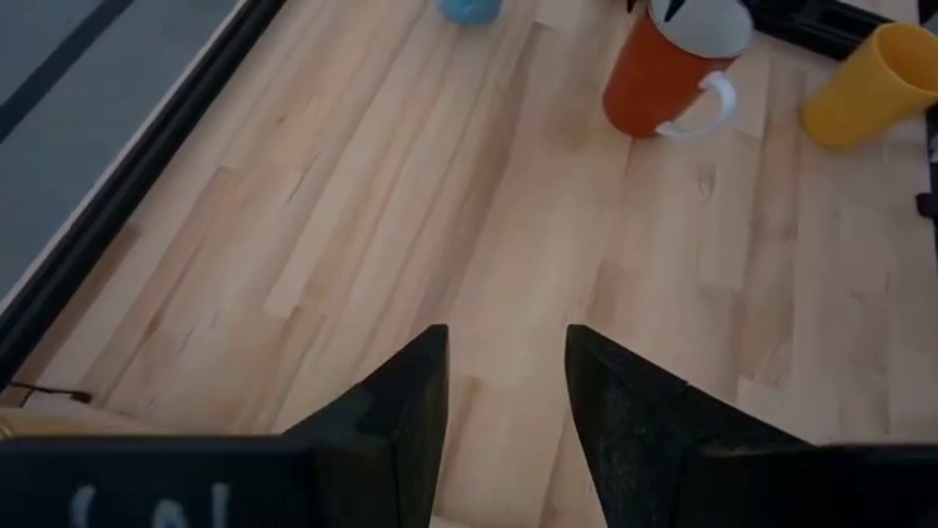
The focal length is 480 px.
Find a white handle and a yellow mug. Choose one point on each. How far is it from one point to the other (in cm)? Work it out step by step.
White handle: pixel (714, 81), depth ≈ 39.8 cm
Yellow mug: pixel (881, 88), depth ≈ 45.2 cm
Offset in the image plane ≈ 19.0 cm
Depth offset = 45.2 − 39.8 = 5.4 cm
Straight-line distance = √(offset in the image plane² + depth offset²) = √(19.0² + 5.4²) = 19.8 cm
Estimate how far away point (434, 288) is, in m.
0.399
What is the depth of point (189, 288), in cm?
37.1
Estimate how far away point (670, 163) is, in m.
0.483
